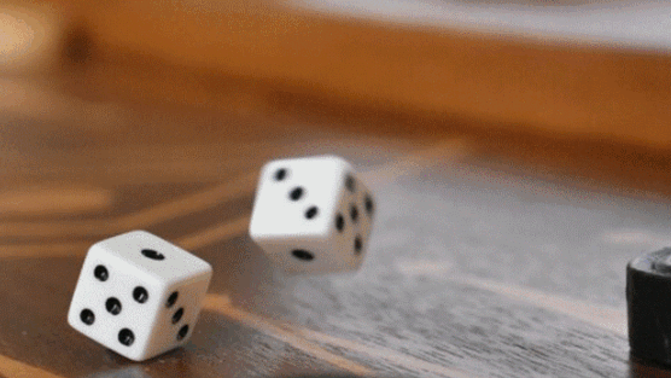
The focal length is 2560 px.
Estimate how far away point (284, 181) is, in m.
0.315
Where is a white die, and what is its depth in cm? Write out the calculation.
Position in the image: (139, 295)
Opposite edges: (70, 310), (209, 278)
Span in pixels = sqrt((209 - 70)^2 + (310 - 278)^2) = 143 px
True span: about 1.6 cm
Depth = focal length * true span / span in pixels = 2560 * 1.6 / 143 = 28.6 cm
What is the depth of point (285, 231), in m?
0.309
